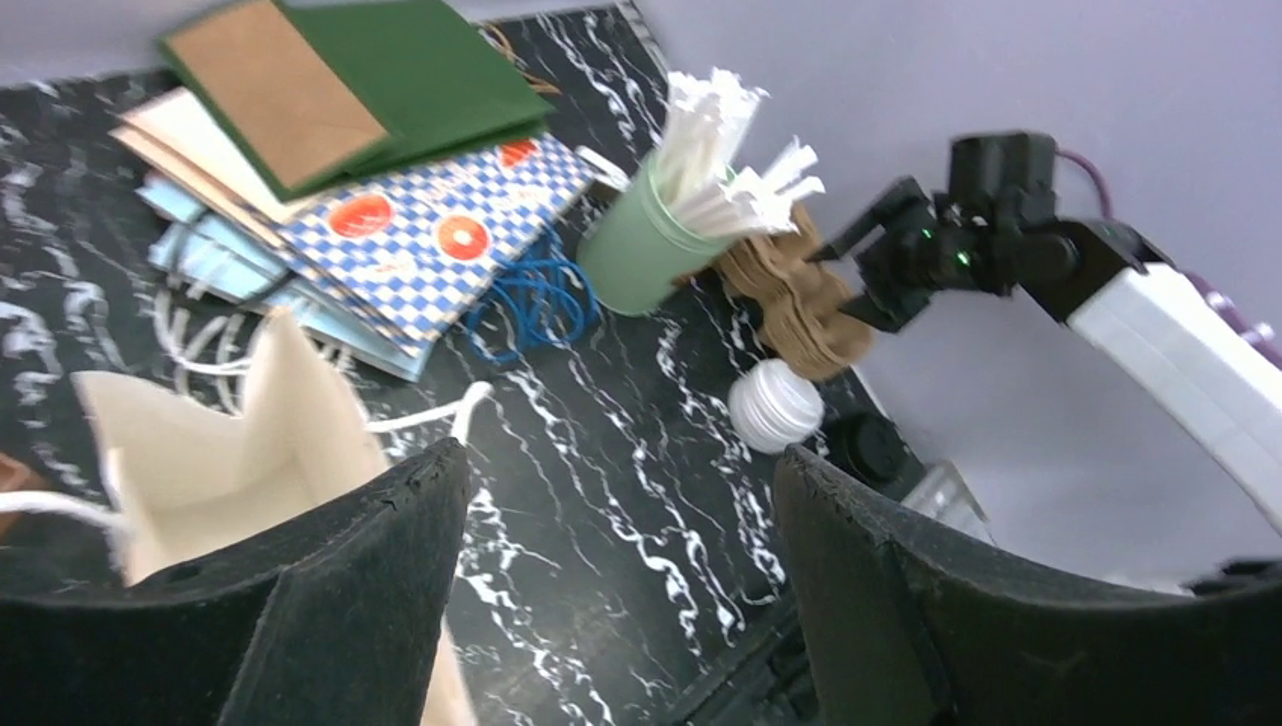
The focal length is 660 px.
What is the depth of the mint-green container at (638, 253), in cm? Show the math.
True size ≈ 9.4 cm
Opposite edges: (607, 212), (677, 281)
Size in pixels = √((677 − 607)² + (281 − 212)²) = 98 px
Distance = focal length × true size / size in pixels = 660 × 9.4 / 98 = 63.3 cm
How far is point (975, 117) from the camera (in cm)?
65.5
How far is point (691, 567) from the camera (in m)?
0.625
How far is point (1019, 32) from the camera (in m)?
0.600
